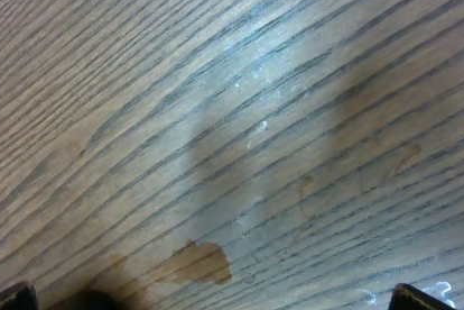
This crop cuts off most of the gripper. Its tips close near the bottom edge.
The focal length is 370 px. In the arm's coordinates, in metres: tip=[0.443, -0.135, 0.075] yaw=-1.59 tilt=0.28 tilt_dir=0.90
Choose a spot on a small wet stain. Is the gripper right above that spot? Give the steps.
Small wet stain: pixel (198, 263)
Going straight down, the gripper lands at: (251, 200)
Offset right in the picture ~ -0.026 m
Offset up in the picture ~ -0.037 m
Picture right, in the arm's axes = (cos(yaw), sin(yaw)) = (cos(-1.59), sin(-1.59)) = (-0.019, -1.000)
Picture up, in the arm's axes = (-sin(yaw), cos(yaw)) = (1.000, -0.019)
Move = offset right * picture right + offset up * picture up = -0.026 * (-0.019, -1.000) + (-0.037) * (1.000, -0.019) = (-0.037, 0.027) m
Target = tip + move = (0.443, -0.135) + (-0.037, 0.027) = (0.406, -0.108) m
Length of the move = sqrt((-0.037)**2 + 0.027**2) = 0.046 m
Lined up (within 0.02 m)? 0.046 >= 0.02, so no
